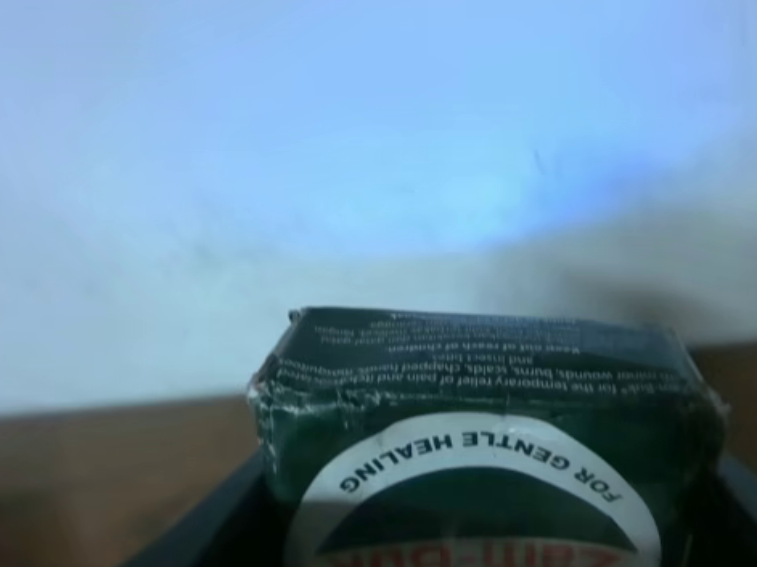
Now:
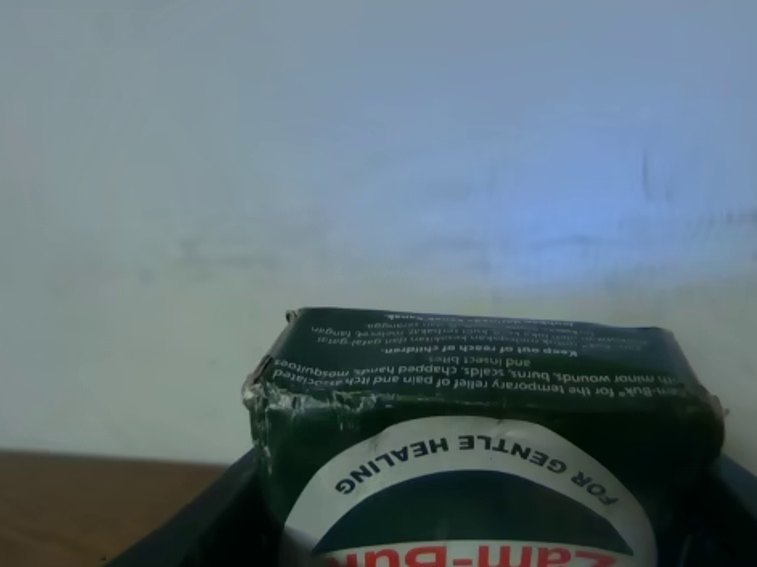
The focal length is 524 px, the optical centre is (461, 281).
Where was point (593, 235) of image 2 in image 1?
[519, 223]
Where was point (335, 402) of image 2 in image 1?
on the gripper
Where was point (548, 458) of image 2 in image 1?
moved
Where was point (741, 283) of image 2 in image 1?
[628, 241]
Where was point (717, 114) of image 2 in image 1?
[592, 140]
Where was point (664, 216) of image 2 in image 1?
[567, 206]
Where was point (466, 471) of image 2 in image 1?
moved
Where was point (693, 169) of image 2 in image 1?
[581, 175]
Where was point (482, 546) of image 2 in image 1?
moved
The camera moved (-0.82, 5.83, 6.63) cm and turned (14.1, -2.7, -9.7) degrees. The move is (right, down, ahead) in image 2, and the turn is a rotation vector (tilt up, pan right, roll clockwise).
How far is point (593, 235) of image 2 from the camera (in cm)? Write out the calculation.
In image 1: (519, 223)
Lens distortion: small
With the camera's turn undone = (519, 223) rotated by (-14.1, 2.7, 9.7) degrees = (543, 365)
Disparity in y = 365 - 235 = 130 px
Pixels from centre = 365 - 281 = 84 px
Depth = (focal length * move down - pixels from centre * move ahead) / disparity = (524 * 5.83 - 84 * 6.63) / 130 = (3054.92 - 556.92) / 130 = 2498 / 130 = 19.2 cm
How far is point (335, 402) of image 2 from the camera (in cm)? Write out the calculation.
In image 1: it moves with the camera, so can't triangulate
Depth ~ 6.5 cm
